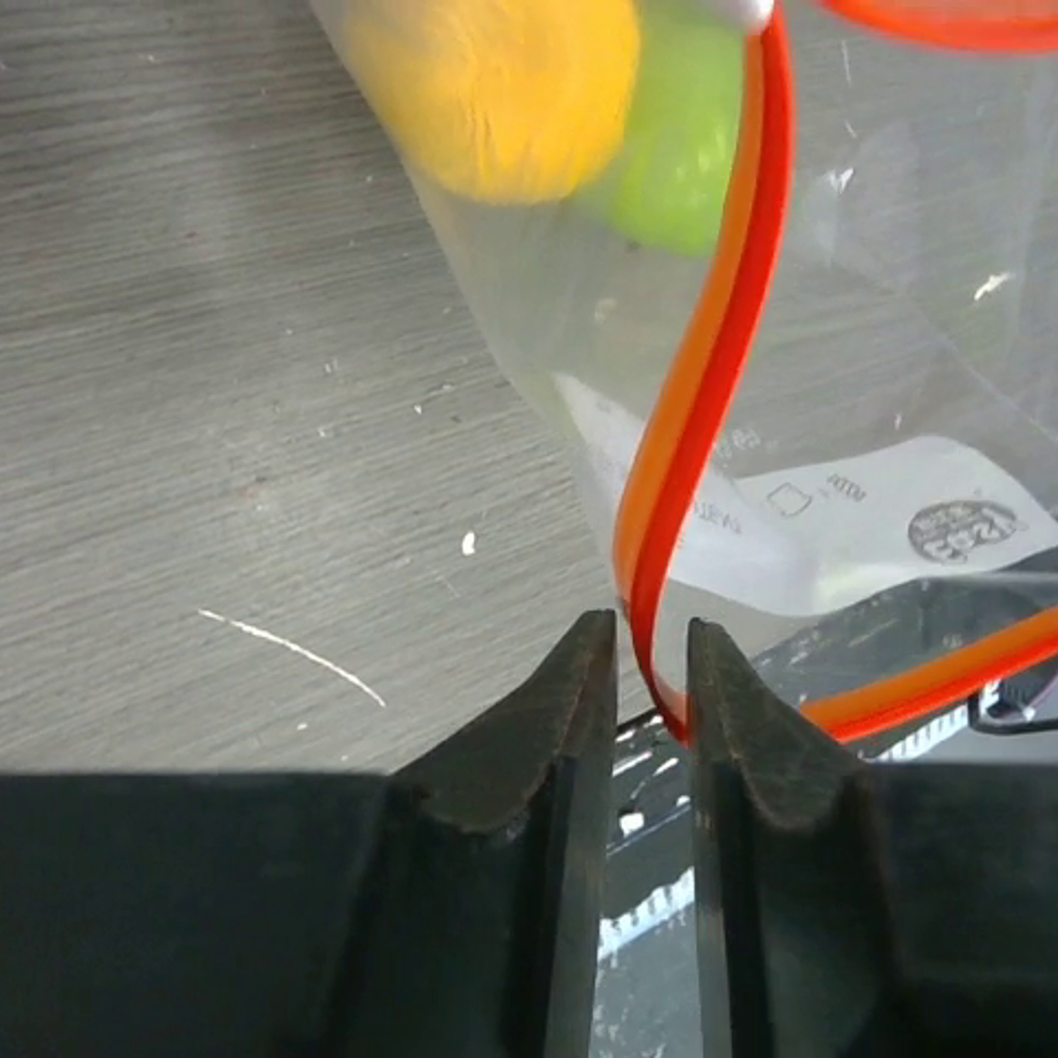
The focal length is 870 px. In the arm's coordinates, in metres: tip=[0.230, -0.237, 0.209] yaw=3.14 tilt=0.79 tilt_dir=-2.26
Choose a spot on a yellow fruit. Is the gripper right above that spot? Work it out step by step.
Yellow fruit: at (519, 93)
Spot straight below the gripper: (354, 440)
Error right in the image: about 0.030 m
Error up in the image: about 0.103 m
Image right, in the arm's axes = (cos(yaw), sin(yaw)) = (cos(3.14), sin(3.14)) = (-1.000, 0.002)
Image up, in the arm's axes = (-sin(yaw), cos(yaw)) = (-0.002, -1.000)
Move = error right * image right + error up * image up = 0.030 * (-1.000, 0.002) + 0.103 * (-0.002, -1.000) = (-0.030, -0.103) m
New position = tip + move = (0.230, -0.237) + (-0.030, -0.103) = (0.200, -0.340) m
Distance to move = sqrt((-0.030)^2 + (-0.103)^2) = 0.107 m
Lined up (within 0.02 m)? 0.107 >= 0.02, so no
